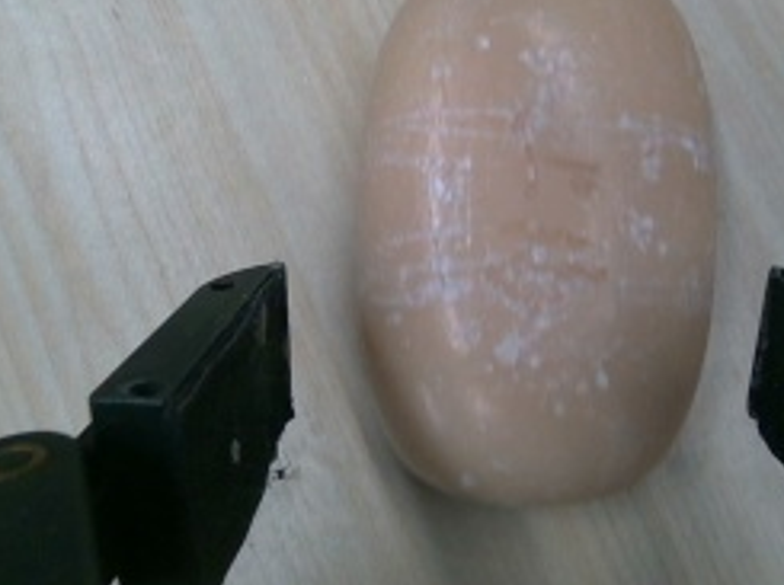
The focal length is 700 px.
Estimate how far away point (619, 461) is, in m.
0.106
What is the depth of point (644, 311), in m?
0.104
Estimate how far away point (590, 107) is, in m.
0.105
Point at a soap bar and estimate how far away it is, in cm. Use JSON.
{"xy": [536, 231], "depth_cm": 10.3}
